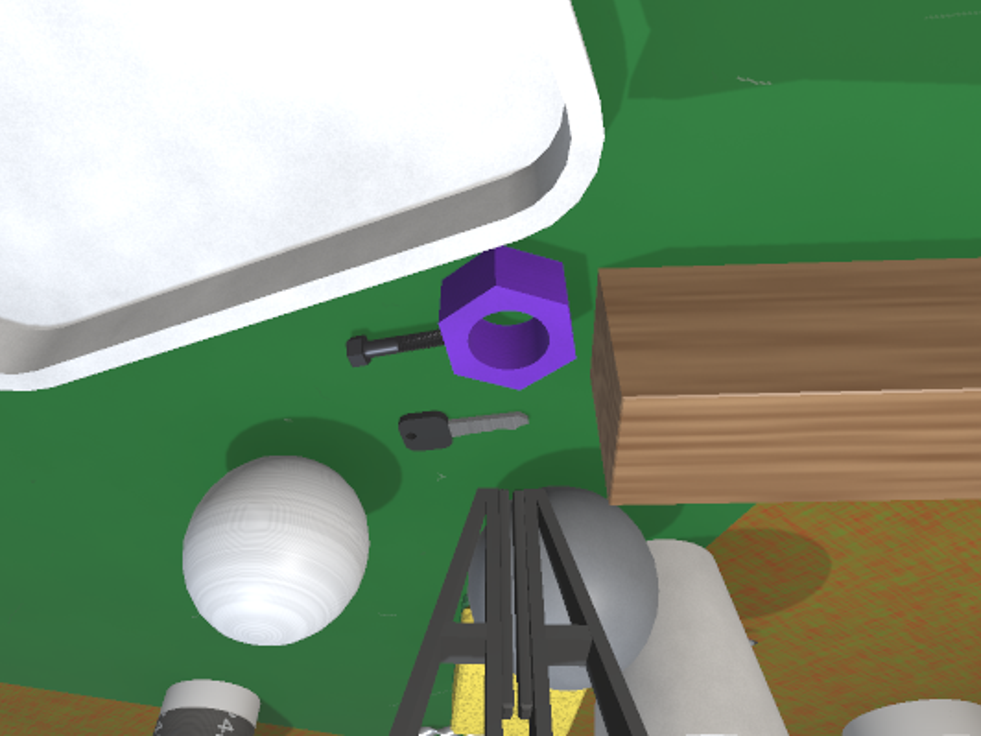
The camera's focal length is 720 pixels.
Question: Where along the depth axis is the nut, counting from the camera?
Answer: About 0.235 m.

Question: State the lateral offset of the tray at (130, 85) with respect to the gripper tips.
Answer: Best guess: 0.096 m left.

Question: The gripper needs to line up with the ball at (603, 570); what side-to-side move does that take?
Answer: My estimate is 0.037 m right.

Question: Should the hand be moved left or right to match up with the key?
Answer: That's left.

